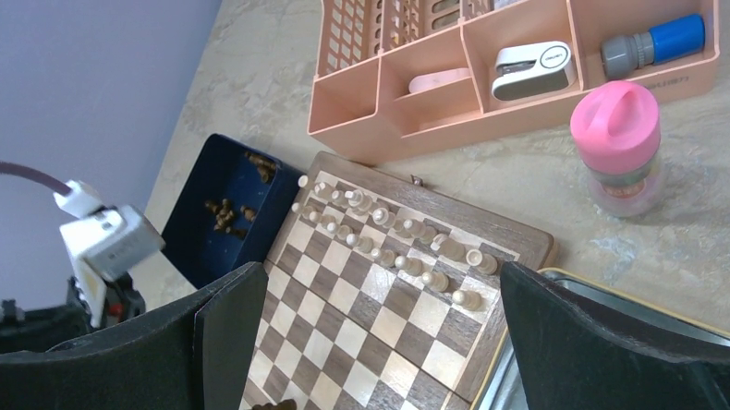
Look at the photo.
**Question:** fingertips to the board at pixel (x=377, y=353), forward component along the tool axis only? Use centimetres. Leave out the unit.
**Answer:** 5.6

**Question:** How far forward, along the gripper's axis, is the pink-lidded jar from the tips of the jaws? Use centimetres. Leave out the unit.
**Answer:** 8.5

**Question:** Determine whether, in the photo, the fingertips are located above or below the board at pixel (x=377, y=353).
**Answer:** above

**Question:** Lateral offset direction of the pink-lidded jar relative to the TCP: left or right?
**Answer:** right

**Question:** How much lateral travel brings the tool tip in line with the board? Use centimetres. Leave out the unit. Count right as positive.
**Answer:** -0.6

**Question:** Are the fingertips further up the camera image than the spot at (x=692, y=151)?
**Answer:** no

